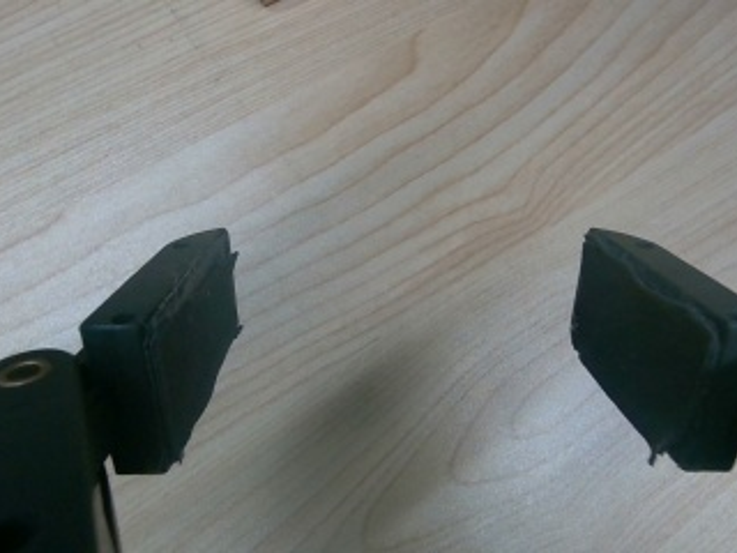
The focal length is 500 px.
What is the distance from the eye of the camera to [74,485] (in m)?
0.053

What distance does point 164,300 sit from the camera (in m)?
0.078

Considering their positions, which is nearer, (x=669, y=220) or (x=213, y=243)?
(x=213, y=243)

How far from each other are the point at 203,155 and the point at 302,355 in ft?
0.240

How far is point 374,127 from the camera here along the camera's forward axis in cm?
16.9

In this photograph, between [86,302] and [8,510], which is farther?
[86,302]

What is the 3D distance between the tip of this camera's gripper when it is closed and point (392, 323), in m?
0.047

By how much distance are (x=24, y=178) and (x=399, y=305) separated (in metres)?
0.124

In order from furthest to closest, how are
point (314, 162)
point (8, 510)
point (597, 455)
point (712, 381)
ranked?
point (314, 162) → point (597, 455) → point (712, 381) → point (8, 510)

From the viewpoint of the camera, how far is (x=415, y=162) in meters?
0.166

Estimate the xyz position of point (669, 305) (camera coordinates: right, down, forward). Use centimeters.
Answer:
(4.7, 0.5, 7.8)

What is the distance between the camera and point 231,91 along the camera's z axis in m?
0.170

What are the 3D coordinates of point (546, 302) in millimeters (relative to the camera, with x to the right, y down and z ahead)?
(56, 8, 155)

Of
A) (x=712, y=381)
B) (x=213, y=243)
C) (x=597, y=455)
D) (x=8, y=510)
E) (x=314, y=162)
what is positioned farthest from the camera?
(x=314, y=162)

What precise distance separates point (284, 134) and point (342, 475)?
0.354 feet

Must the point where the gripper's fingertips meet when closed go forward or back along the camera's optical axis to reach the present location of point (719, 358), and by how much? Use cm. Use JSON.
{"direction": "back", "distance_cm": 3.8}

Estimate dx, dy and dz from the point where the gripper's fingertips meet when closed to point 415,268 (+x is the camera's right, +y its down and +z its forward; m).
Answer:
(0.009, 0.002, 0.048)

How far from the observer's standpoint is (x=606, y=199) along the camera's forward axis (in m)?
0.166

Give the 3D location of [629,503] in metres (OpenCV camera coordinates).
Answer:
(0.074, 0.064, 0.139)

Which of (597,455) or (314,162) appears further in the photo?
(314,162)

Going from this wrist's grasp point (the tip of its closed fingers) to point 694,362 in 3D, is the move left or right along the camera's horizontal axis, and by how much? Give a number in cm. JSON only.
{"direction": "right", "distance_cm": 4.3}

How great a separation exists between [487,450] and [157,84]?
0.518 ft

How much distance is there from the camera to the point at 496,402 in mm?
145

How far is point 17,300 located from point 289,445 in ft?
0.297

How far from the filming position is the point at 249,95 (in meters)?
0.170

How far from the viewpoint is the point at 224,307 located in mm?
103

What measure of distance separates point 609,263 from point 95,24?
0.184 metres
